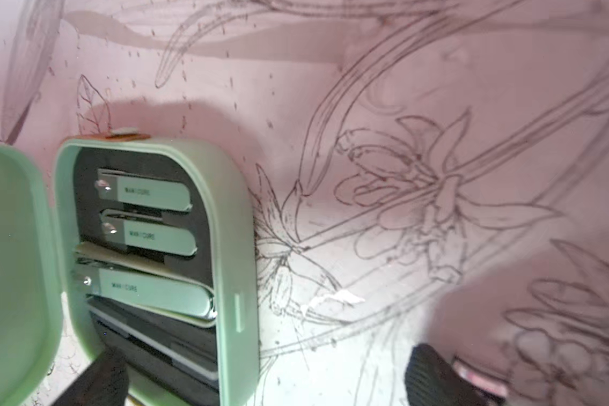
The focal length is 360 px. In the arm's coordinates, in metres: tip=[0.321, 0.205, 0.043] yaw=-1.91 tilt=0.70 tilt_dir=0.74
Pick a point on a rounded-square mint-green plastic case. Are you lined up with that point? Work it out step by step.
Rounded-square mint-green plastic case: pixel (233, 249)
Going straight down, the gripper lands at: (322, 314)
Offset right in the image ≈ -0.027 m
Offset up in the image ≈ 0.019 m
Image right, in the arm's axes = (cos(yaw), sin(yaw)) = (cos(-1.91), sin(-1.91)) = (-0.333, -0.943)
Image up, in the arm's axes = (-sin(yaw), cos(yaw)) = (0.943, -0.333)
Move = offset right · image right + offset up · image up = -0.027 · (-0.333, -0.943) + 0.019 · (0.943, -0.333) = (0.027, 0.019) m
New position = tip + move = (0.321, 0.205) + (0.027, 0.019) = (0.348, 0.224) m
Length of the move = √(0.027² + 0.019²) = 0.033 m
Lined up (within 0.02 m)? 0.033 ≥ 0.02, so no
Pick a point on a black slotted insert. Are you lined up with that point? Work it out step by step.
Black slotted insert: pixel (88, 165)
Going straight down, the gripper lands at: (322, 314)
Offset right in the image ≈ -0.111 m
Offset up in the image ≈ 0.037 m
Image right, in the arm's axes = (cos(yaw), sin(yaw)) = (cos(-1.91), sin(-1.91)) = (-0.333, -0.943)
Image up, in the arm's axes = (-sin(yaw), cos(yaw)) = (0.943, -0.333)
Move = offset right · image right + offset up · image up = -0.111 · (-0.333, -0.943) + 0.037 · (0.943, -0.333) = (0.072, 0.092) m
New position = tip + move = (0.321, 0.205) + (0.072, 0.092) = (0.393, 0.297) m
Length of the move = √(0.072² + 0.092²) = 0.117 m
Lined up (within 0.02 m)? 0.117 ≥ 0.02, so no
